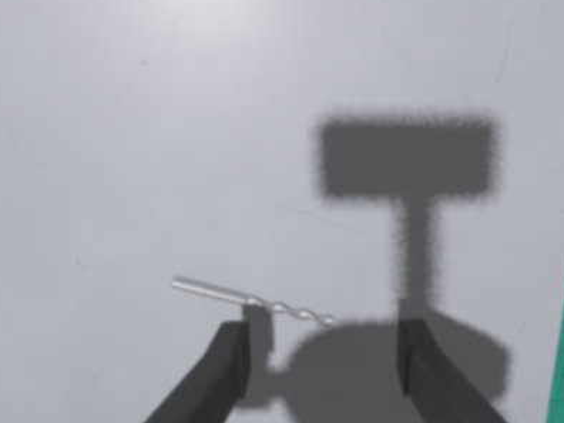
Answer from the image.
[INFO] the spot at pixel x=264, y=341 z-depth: 208 mm
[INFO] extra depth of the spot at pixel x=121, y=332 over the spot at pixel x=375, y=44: 42 mm
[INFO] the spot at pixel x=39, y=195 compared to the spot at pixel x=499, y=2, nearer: The spot at pixel x=499, y=2
